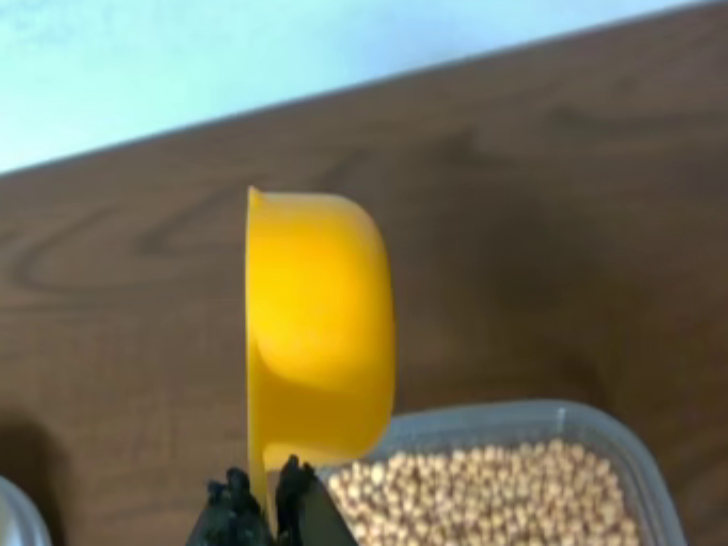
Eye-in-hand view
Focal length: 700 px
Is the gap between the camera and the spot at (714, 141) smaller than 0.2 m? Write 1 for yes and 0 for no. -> 0
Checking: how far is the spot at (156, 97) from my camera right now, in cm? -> Approximately 51.2 cm.
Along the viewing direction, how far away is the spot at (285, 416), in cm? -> Estimated at 9.9 cm.
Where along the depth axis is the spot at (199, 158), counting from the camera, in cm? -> Around 52.7 cm.
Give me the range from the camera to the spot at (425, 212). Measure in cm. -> The depth is 47.9 cm.
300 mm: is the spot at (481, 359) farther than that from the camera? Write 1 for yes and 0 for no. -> 1
